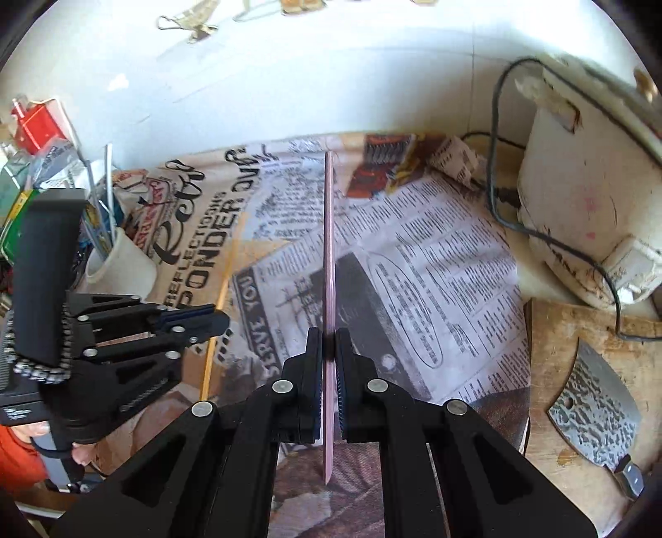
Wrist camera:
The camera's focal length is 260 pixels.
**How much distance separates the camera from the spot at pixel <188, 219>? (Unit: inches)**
15.0 inches

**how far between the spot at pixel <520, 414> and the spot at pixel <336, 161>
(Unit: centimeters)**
39.3 centimeters

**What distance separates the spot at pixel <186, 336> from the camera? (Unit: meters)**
0.142 meters

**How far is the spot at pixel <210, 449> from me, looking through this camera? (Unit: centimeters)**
5.5 centimeters

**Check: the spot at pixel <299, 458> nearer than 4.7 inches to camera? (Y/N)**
N

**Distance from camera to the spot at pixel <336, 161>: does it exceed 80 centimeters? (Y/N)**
N

